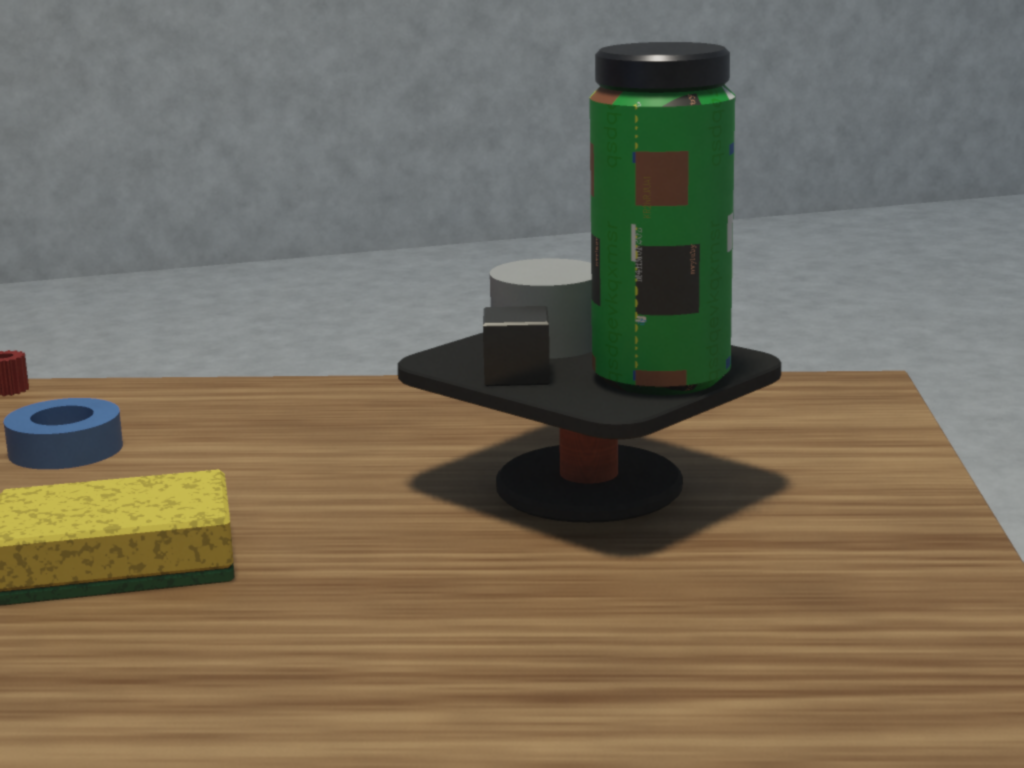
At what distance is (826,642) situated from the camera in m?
0.626

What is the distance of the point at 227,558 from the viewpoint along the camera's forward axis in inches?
27.08

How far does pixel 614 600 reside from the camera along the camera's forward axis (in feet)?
2.184

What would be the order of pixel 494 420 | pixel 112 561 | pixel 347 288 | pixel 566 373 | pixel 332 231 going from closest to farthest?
pixel 112 561 → pixel 566 373 → pixel 494 420 → pixel 347 288 → pixel 332 231

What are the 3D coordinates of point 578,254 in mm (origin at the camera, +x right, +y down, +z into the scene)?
(163, -318, 4037)

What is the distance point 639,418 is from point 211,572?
0.190 meters

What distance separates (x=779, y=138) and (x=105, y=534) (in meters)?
3.846

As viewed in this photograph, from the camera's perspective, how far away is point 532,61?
4.102m

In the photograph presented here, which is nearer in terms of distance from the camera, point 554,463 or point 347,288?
point 554,463

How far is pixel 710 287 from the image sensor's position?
27.53 inches

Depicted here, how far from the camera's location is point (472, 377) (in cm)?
74.5

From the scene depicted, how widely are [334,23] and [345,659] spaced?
3472mm

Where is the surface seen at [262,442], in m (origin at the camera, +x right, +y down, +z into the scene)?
(-0.130, 0.031, 0.859)

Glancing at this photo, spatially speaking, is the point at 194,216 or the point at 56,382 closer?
the point at 56,382

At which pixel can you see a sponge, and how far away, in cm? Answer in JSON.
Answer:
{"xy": [114, 537], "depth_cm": 67.5}

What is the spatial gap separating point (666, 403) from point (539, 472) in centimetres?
10.3

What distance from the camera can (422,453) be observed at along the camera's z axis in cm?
83.7

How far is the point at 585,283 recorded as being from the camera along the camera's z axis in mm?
766
